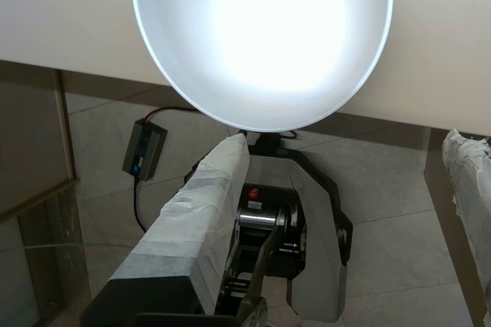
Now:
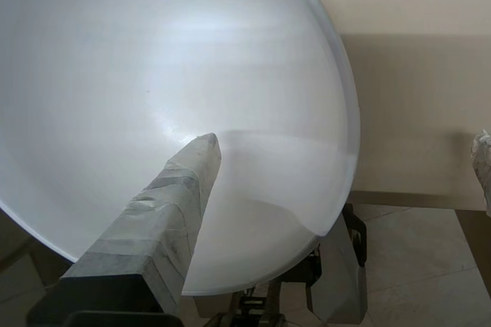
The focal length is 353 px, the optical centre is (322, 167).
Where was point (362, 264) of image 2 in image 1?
[344, 263]
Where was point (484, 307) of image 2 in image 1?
[456, 324]
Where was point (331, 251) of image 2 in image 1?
[317, 244]
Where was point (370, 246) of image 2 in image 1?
[354, 251]
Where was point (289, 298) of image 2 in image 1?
[268, 295]
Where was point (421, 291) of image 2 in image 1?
[397, 301]
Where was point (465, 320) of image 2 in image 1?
out of view
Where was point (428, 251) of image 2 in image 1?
[408, 262]
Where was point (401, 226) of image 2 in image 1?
[385, 234]
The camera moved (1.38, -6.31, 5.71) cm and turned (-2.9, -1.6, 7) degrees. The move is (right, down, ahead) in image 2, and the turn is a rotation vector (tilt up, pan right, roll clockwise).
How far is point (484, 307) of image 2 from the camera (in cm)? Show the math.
In image 1: (456, 324)
Lens distortion: small
Corrected for the turn = (456, 324) rotated by (2.9, 1.6, -7) degrees = (482, 287)
Shift in y = 287 - 307 = -20 px
Pixels from centre = 287 - 167 = 120 px
Depth = (focal length × move down - pixels from centre × move ahead) / shift = (353 × (-6.31) - 120 × 5.71) / (-20) = (-2227.43 - 685.2) / (-20) = -2912.63 / (-20) = 145.6 cm
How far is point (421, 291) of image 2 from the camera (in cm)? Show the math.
In image 1: (397, 301)
Lens distortion: small
Corrected for the turn = (397, 301) rotated by (2.9, 1.6, -7) degrees = (421, 271)
Shift in y = 271 - 291 = -20 px
Pixels from centre = 271 - 167 = 104 px
Depth = (focal length × move down - pixels from centre × move ahead) / shift = (353 × (-6.31) - 104 × 5.71) / (-20) = (-2227.43 - 593.84) / (-20) = -2821.27 / (-20) = 141.1 cm
